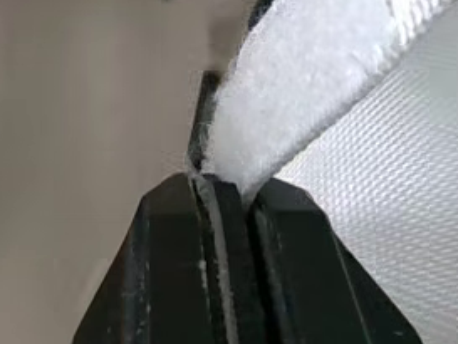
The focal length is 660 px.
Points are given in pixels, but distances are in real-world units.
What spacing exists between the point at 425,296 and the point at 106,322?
82 mm

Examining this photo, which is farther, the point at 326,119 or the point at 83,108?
the point at 83,108

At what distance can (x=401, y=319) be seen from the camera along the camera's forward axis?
0.226 ft

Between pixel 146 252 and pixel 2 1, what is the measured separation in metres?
0.204

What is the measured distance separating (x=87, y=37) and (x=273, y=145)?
155 millimetres

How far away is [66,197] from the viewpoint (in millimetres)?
193

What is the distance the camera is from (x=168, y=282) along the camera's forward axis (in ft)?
0.211

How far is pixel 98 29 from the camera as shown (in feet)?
0.703

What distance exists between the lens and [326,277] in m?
0.068

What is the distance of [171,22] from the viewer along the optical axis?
202 mm

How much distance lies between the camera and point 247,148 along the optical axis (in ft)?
0.257

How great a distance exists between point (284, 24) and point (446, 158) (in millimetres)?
74

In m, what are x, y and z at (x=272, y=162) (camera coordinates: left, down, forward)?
(-0.005, -0.001, 0.076)

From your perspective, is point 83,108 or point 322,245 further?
point 83,108

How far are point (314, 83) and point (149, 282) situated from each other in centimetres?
2.7

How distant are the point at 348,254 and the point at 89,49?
15.8 cm

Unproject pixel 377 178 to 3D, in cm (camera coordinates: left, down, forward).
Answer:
(-3.0, 0.1, 14.1)

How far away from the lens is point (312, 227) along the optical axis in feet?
0.238

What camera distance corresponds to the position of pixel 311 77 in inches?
2.76

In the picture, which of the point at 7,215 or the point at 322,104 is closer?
the point at 322,104

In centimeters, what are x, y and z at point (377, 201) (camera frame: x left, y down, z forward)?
(-3.0, 0.6, 13.9)
